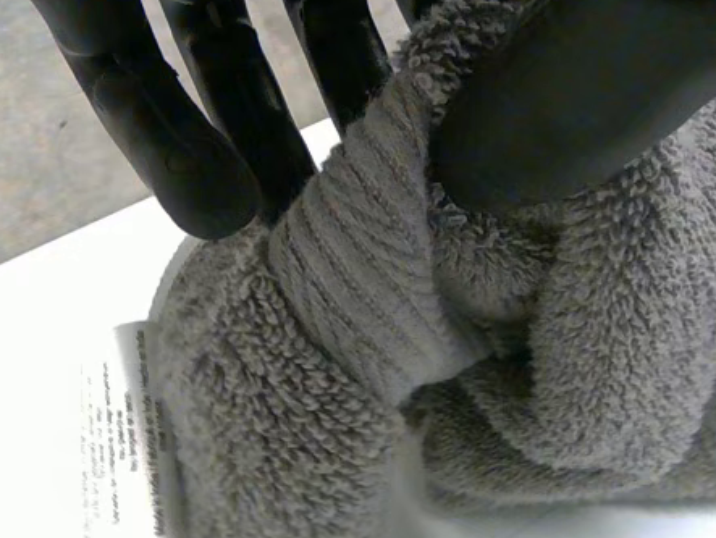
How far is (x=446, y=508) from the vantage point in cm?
31.0

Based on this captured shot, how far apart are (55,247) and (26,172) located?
0.078 metres

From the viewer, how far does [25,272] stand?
2.029 ft

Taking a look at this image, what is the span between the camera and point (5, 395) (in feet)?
1.564

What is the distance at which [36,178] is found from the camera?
0.626 meters

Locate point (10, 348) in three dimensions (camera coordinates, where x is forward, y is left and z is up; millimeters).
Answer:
(524, 277, -63)

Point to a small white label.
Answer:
(118, 454)

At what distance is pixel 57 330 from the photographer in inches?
20.56

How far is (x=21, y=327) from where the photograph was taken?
1.780 feet

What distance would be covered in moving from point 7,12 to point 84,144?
0.430ft

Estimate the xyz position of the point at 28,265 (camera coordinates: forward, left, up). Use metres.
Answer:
(0.625, 0.316, 0.004)

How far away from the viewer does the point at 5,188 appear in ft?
2.036

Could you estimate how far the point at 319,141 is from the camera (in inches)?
26.24
